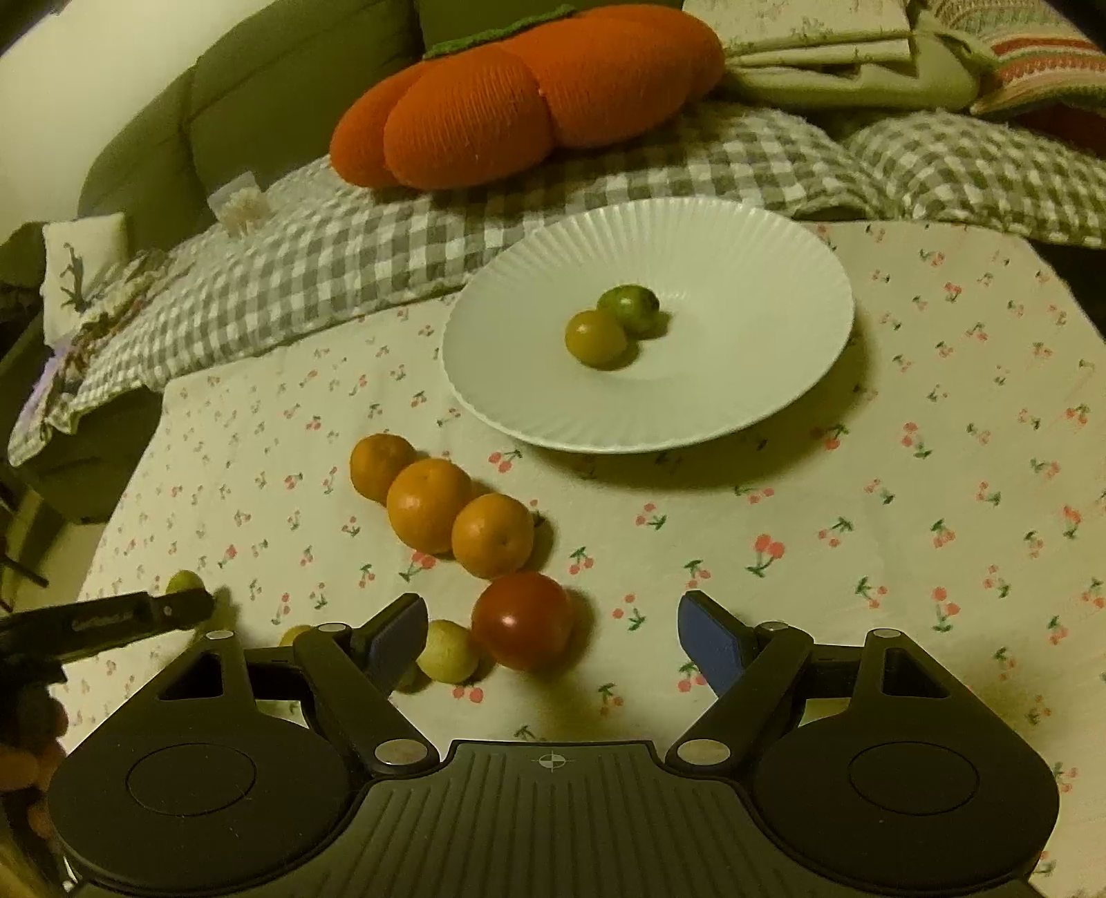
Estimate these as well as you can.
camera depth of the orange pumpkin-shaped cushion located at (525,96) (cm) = 27.8
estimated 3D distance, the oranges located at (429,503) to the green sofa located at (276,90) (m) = 0.981
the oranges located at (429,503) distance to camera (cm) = 21.7
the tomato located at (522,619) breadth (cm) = 3.8
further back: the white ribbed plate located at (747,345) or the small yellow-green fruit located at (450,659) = white ribbed plate
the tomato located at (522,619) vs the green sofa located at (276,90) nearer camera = tomato
